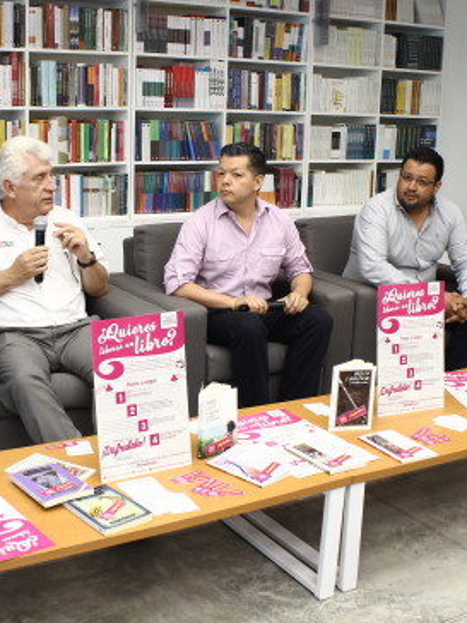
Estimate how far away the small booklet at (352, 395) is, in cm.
253.1
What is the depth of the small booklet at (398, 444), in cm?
241.0
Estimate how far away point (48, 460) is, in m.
2.199
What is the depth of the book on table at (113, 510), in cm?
195.1
